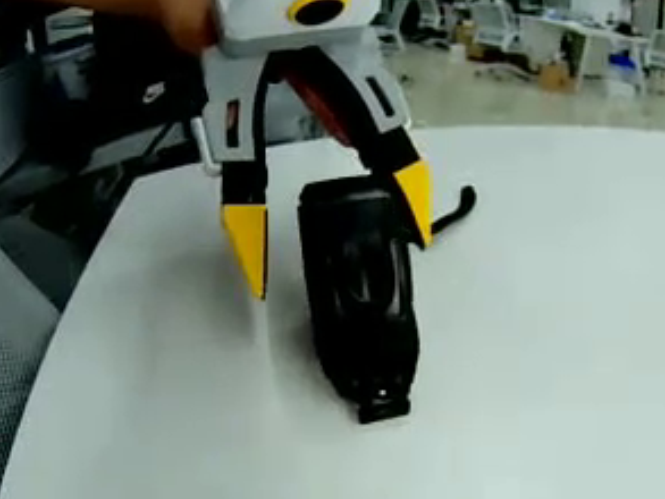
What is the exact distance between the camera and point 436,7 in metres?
4.64

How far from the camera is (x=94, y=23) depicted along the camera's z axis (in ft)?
3.24

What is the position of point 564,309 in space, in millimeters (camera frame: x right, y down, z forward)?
(134, 32, 255)

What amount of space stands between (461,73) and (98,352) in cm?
441.6

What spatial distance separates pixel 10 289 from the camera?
0.29m

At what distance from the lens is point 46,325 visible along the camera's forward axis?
30.6cm

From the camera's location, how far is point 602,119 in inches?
124.49

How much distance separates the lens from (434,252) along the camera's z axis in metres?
0.32

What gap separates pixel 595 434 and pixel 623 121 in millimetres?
3787

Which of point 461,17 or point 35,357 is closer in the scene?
point 35,357

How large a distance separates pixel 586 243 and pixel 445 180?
14.2cm

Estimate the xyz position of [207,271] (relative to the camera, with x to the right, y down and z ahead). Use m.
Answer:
(-0.086, 0.013, 0.326)

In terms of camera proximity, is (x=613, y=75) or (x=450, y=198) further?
(x=613, y=75)

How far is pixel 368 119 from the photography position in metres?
0.25

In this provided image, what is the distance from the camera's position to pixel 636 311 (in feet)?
0.81

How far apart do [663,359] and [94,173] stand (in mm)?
1138

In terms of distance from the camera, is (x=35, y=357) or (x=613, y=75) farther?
(x=613, y=75)

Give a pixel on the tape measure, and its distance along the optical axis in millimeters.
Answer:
(362, 291), 194 millimeters
